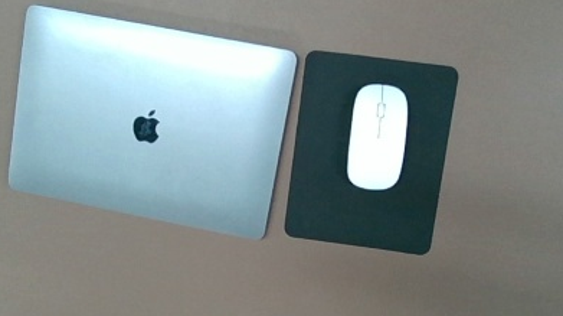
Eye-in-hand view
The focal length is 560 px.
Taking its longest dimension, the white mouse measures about 11.2 cm.
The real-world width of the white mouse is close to 6.0 cm.
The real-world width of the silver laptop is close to 21.0 cm.
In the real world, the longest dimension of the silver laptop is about 30.3 cm.
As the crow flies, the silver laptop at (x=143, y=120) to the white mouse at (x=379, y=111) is 25.8 cm.
